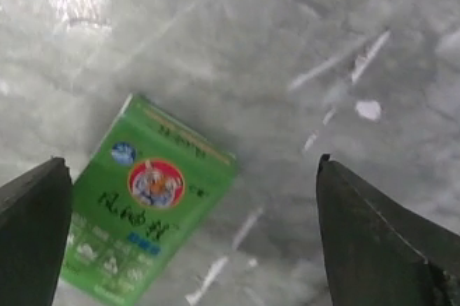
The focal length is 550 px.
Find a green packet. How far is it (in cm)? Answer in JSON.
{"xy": [155, 176], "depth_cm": 14.2}
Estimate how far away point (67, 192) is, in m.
0.15
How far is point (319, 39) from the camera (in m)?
0.15
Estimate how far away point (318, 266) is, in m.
0.17
